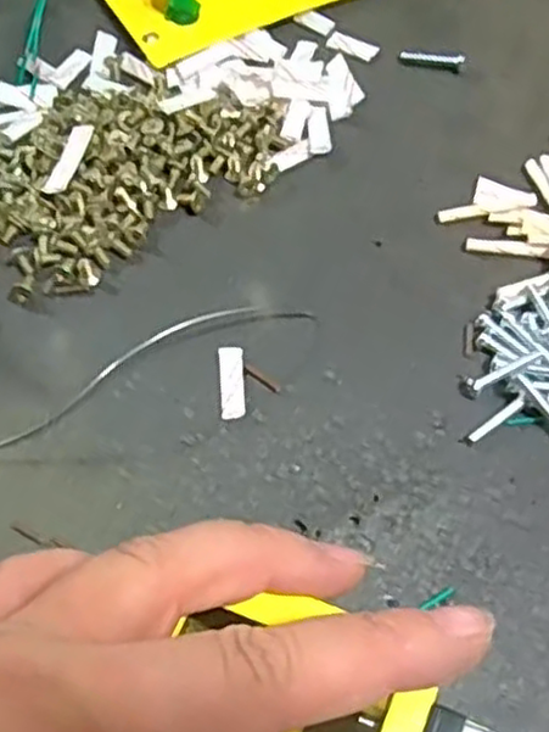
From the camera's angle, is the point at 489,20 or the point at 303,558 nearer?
the point at 303,558

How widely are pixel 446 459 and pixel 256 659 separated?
0.10 m

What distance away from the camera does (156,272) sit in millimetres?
266

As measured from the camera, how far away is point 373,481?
0.750 ft

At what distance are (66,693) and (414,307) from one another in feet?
0.54

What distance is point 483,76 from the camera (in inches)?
11.91

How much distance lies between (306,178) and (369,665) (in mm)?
179

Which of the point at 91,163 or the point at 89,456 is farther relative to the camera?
the point at 91,163

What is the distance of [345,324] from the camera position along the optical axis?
256 mm

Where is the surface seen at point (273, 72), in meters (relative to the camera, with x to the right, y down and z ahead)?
(0.000, -0.101, 0.295)

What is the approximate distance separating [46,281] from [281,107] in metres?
0.10

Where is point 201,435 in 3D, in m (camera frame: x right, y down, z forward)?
(-0.021, 0.020, 0.238)

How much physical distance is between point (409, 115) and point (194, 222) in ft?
0.28

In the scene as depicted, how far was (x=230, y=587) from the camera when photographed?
165 millimetres

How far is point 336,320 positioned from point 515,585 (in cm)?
9.4

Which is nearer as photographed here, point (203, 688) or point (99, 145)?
point (203, 688)

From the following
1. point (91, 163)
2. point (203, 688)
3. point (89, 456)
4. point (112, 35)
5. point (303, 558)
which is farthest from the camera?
point (112, 35)

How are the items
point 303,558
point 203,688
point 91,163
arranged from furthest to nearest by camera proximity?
point 91,163, point 303,558, point 203,688

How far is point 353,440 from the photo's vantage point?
236 millimetres

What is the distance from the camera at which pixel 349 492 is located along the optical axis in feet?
0.75

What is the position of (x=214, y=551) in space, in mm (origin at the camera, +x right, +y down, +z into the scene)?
(-12, 37, 165)

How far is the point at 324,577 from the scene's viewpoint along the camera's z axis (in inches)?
6.88

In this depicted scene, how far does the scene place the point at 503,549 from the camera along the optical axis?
0.22m
